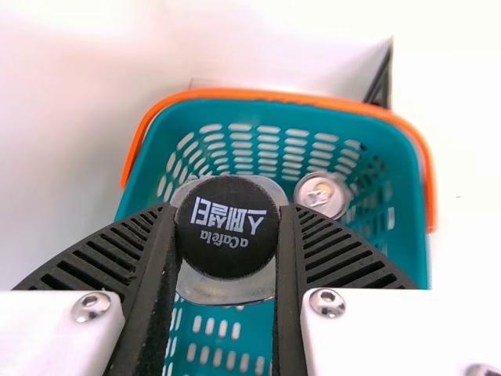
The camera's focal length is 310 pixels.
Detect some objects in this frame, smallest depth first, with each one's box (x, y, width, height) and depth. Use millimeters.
- silver can: [294, 172, 57, 47]; 314 mm
- teal plastic basket: [117, 94, 310, 282]; 381 mm

